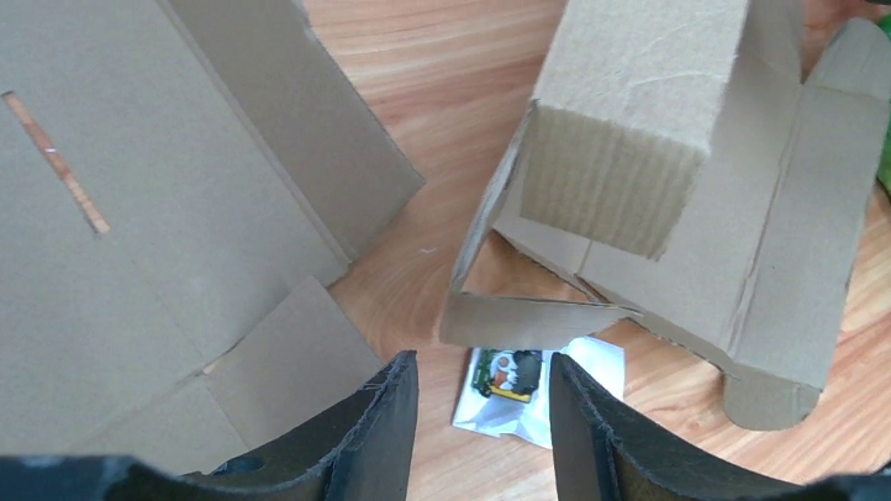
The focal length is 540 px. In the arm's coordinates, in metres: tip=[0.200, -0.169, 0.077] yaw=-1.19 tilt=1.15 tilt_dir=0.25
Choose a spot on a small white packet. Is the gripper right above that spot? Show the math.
Small white packet: at (523, 385)
Spot straight below the gripper: (430, 384)
Offset right in the picture ≈ 0.038 m
Offset up in the picture ≈ 0.001 m
Picture right, in the arm's axes = (cos(yaw), sin(yaw)) = (cos(-1.19), sin(-1.19)) = (0.372, -0.928)
Picture up, in the arm's axes = (-sin(yaw), cos(yaw)) = (0.928, 0.372)
Move = offset right * picture right + offset up * picture up = 0.038 * (0.372, -0.928) + 0.001 * (0.928, 0.372) = (0.015, -0.035) m
Target = tip + move = (0.200, -0.169) + (0.015, -0.035) = (0.215, -0.204) m
Distance to move = sqrt(0.015^2 + (-0.035)^2) = 0.038 m
Lined up (within 0.02 m)? 0.038 >= 0.02, so no
